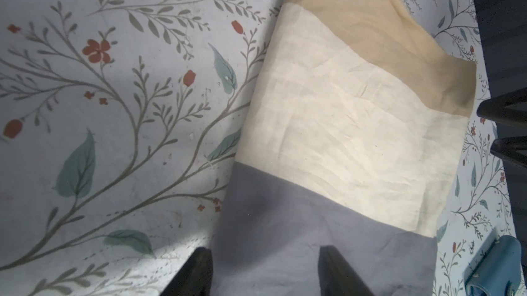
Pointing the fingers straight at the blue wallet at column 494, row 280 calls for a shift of twenty-seven centimetres right and sixteen centimetres down.
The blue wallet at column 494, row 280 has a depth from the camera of twenty-four centimetres.
